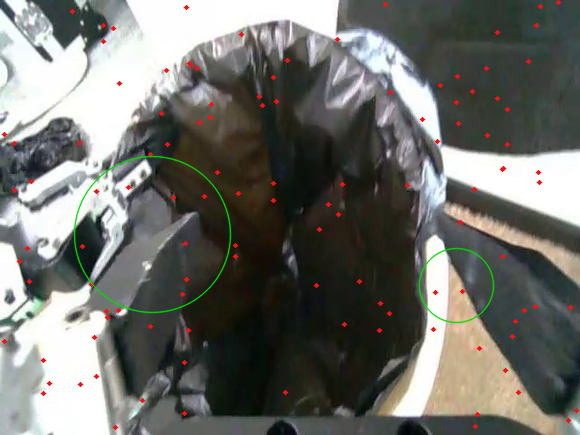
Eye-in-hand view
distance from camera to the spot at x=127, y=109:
897 mm
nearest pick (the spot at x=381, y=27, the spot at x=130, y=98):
the spot at x=381, y=27
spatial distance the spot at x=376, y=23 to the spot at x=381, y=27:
7 mm
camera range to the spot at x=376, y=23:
318 mm
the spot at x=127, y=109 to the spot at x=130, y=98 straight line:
33 mm
